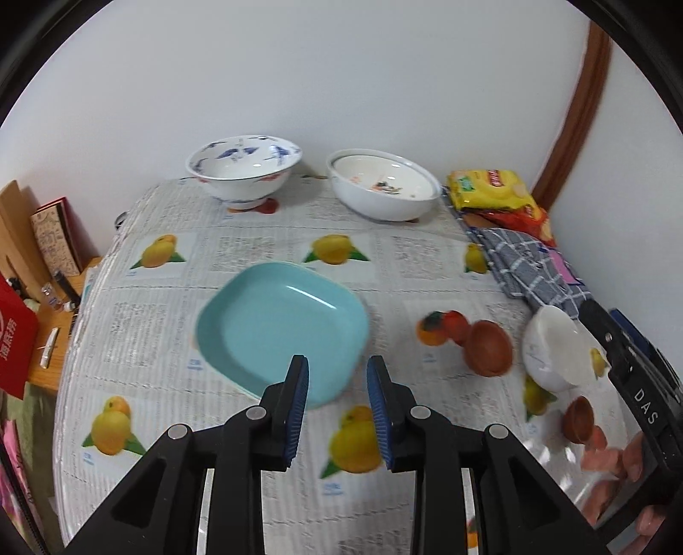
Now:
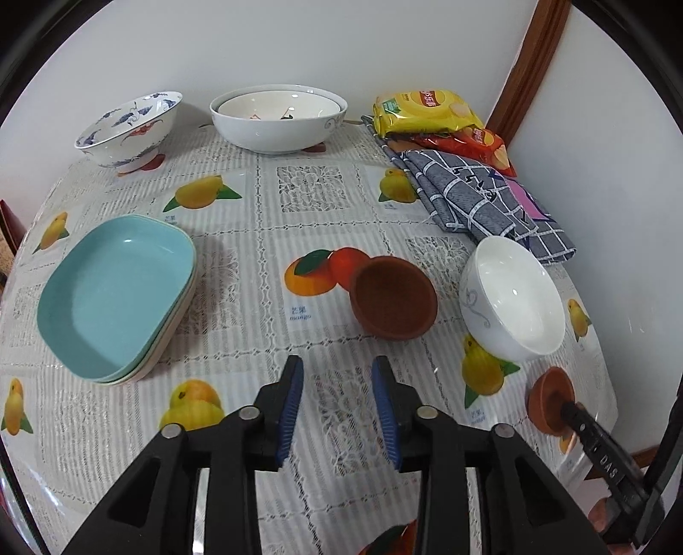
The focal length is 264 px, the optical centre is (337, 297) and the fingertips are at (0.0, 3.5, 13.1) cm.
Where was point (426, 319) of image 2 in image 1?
[508, 364]
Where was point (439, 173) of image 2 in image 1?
[509, 253]
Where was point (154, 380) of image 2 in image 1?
[324, 407]
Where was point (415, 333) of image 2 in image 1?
[500, 374]
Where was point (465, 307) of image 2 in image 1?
[528, 355]
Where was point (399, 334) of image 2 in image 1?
[495, 374]
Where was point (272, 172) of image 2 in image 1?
[387, 239]
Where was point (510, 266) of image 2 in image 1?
[555, 326]
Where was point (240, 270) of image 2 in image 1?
[385, 324]
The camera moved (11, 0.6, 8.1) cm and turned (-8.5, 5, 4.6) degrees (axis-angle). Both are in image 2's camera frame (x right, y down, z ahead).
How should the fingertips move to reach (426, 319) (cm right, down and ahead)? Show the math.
Same point in image 1: (508, 364)
Lens distortion: too large to triangulate
Estimated depth ≈ 19.1 cm
Right of the camera ≈ 6.8 cm
Down from the camera ≈ 1.6 cm
From the fingertips = (right, down, depth) - fingertips = (6.8, 1.6, 19.1) - (0.0, 3.5, 13.1) = (6.8, -1.9, 6.0) cm
Between the fingers? no
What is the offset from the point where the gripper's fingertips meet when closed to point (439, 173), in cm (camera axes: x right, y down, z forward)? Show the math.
Same point in image 1: (509, 253)
Lens distortion: too large to triangulate
Estimated depth ≈ 27.2 cm
Right of the camera ≈ 12.2 cm
Down from the camera ≈ -14.7 cm
From the fingertips = (right, down, depth) - fingertips = (12.2, -14.7, 27.2) - (0.0, 3.5, 13.1) = (12.2, -18.2, 14.1) cm
Between the fingers? no
